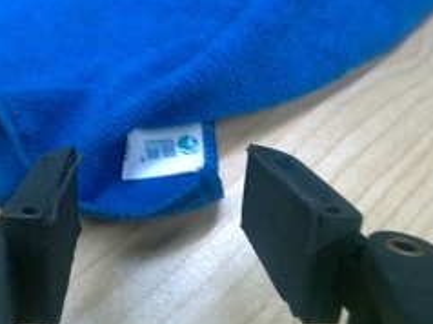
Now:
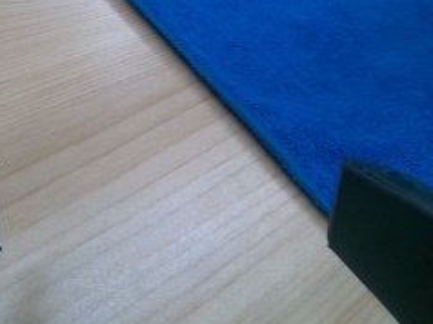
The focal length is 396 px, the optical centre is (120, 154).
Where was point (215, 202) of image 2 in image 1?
out of view
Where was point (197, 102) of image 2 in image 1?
hidden
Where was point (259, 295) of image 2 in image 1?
out of view
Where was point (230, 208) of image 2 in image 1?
out of view
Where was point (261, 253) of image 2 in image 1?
out of view
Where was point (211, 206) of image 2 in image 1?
out of view
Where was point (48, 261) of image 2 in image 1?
out of view
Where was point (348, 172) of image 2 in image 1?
on the gripper
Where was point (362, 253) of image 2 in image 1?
on the gripper
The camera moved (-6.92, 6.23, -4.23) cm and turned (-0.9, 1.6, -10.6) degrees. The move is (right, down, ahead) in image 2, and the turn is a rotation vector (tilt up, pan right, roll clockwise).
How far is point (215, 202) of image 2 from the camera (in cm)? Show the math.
Same point in image 1: out of view, so can't triangulate
Depth ≈ 14.3 cm
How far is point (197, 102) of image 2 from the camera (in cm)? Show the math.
Same point in image 1: hidden, so can't triangulate
Depth ≈ 17.0 cm
